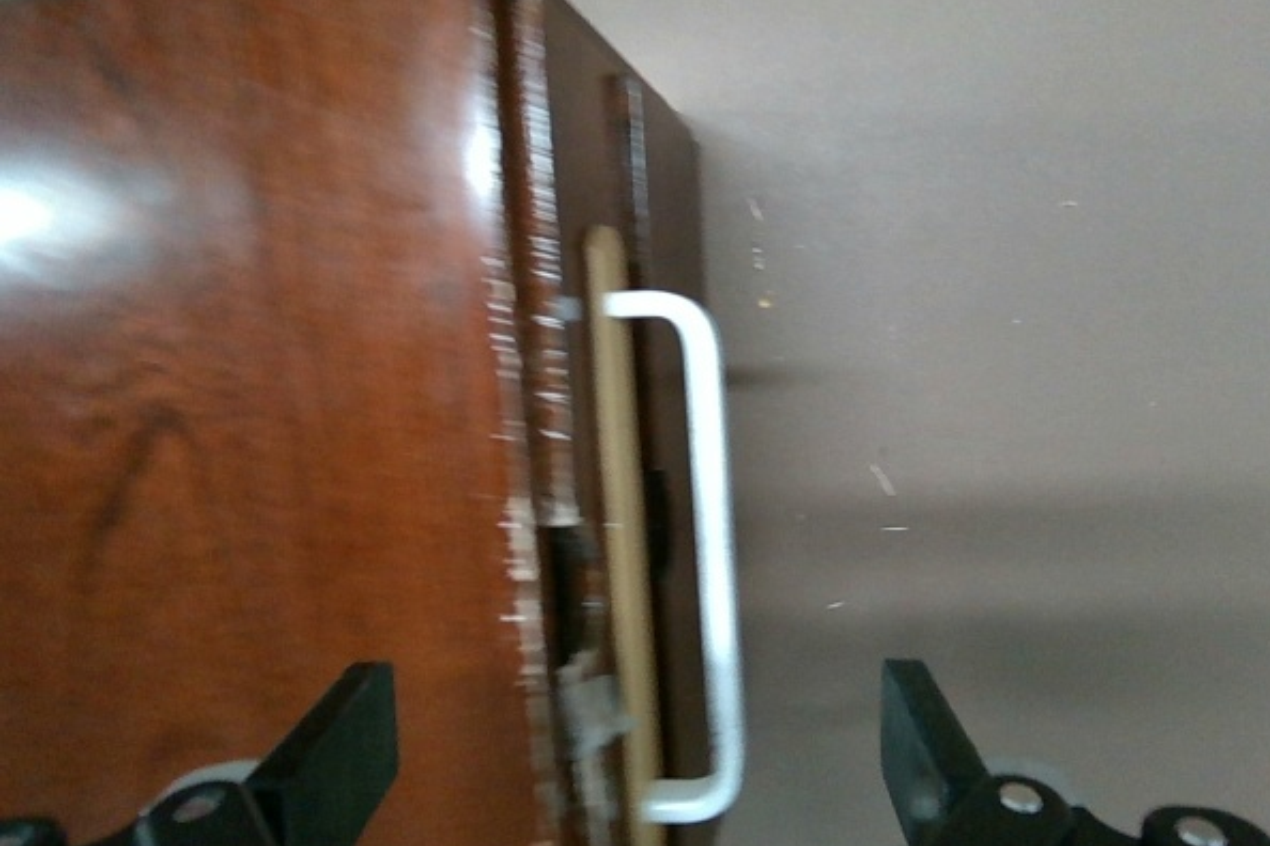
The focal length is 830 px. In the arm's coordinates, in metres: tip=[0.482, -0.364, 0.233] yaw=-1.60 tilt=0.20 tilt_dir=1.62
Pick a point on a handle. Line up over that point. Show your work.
Handle: at (672, 802)
Going straight down, the gripper lands at: (714, 546)
Error right in the image: about -0.012 m
Error up in the image: about -0.076 m
Image right, in the arm's axes = (cos(yaw), sin(yaw)) = (cos(-1.60), sin(-1.60)) = (-0.029, -1.000)
Image up, in the arm's axes = (-sin(yaw), cos(yaw)) = (1.000, -0.029)
Move = error right * image right + error up * image up = -0.012 * (-0.029, -1.000) + (-0.076) * (1.000, -0.029) = (-0.076, 0.014) m
Goal = tip + move = (0.482, -0.364) + (-0.076, 0.014) = (0.406, -0.350) m
Length of the move = sqrt((-0.076)^2 + 0.014^2) = 0.077 m
Already lined up (within 0.02 m)? 0.077 >= 0.02, so no
